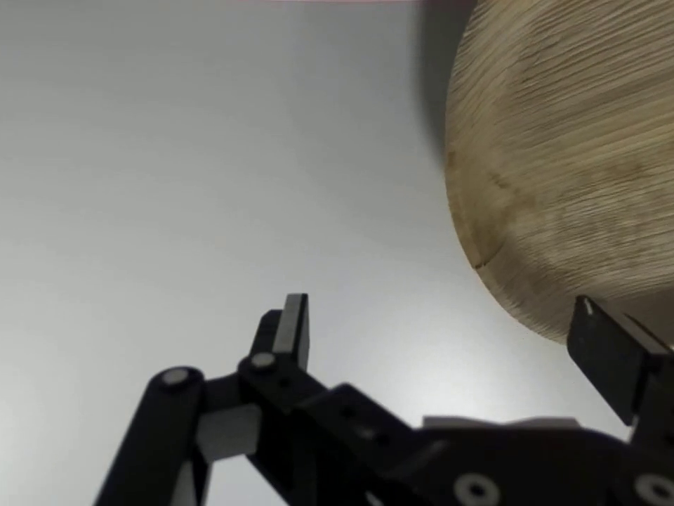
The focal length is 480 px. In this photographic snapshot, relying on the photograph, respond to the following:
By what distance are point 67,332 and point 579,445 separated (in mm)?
311

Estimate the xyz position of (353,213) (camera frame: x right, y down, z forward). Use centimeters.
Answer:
(0.9, -2.2, 26.6)

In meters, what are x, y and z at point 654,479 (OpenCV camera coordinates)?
(0.047, 0.033, 0.071)

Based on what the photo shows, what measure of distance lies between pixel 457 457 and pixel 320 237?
202 mm

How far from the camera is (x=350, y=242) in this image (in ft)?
0.901

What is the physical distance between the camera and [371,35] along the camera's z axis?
224 millimetres

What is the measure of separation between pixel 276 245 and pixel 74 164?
0.115 meters

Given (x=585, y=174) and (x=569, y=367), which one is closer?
(x=585, y=174)

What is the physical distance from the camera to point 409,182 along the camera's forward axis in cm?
25.6

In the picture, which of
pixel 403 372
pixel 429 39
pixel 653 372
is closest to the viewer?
pixel 653 372

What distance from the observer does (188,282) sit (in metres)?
0.289

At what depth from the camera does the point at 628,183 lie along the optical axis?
25.5cm

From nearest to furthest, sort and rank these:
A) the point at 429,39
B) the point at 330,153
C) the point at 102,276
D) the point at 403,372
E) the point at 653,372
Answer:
the point at 653,372 → the point at 429,39 → the point at 330,153 → the point at 102,276 → the point at 403,372

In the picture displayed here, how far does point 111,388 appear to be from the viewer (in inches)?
12.99

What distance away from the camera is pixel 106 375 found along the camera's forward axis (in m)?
0.325

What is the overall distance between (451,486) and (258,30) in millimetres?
213

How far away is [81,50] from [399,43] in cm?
15.1

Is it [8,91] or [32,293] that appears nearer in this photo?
[8,91]

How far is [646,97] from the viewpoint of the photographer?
234 millimetres

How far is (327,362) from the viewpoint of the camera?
0.315m

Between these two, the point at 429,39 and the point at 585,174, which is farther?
the point at 585,174

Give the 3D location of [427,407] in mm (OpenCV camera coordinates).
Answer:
(63, 107, 333)

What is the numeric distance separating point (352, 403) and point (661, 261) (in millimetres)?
261
